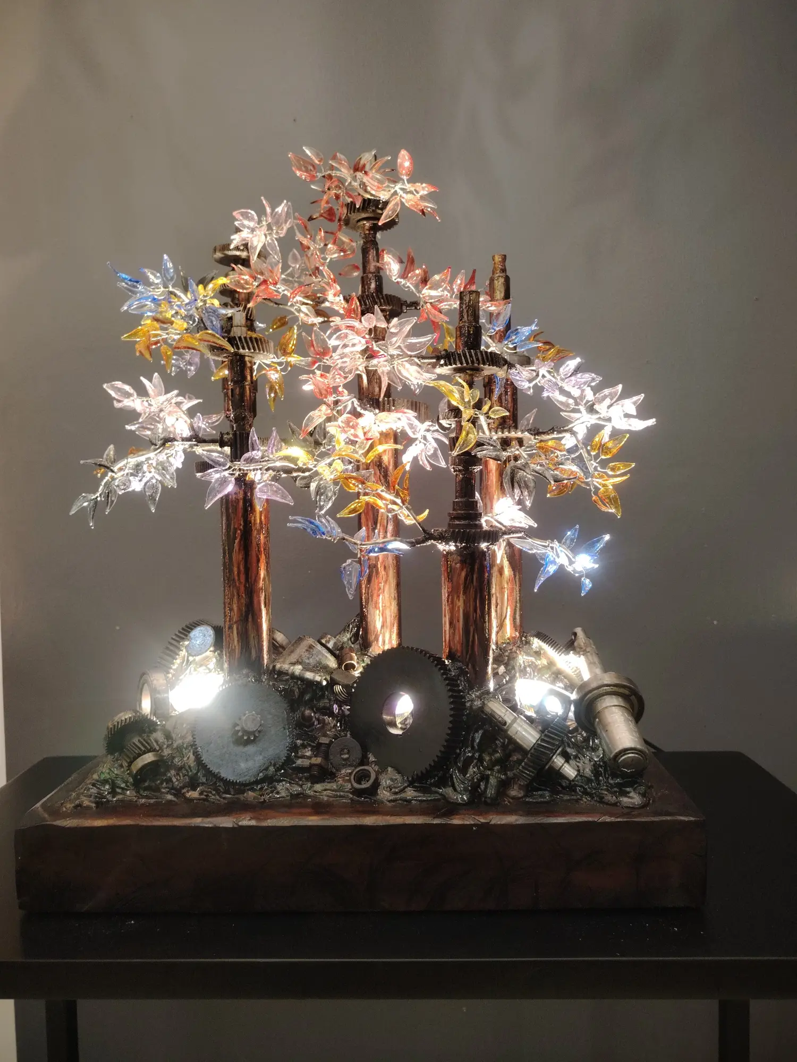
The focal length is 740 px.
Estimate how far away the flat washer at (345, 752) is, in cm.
83.0
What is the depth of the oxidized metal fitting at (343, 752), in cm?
83.0
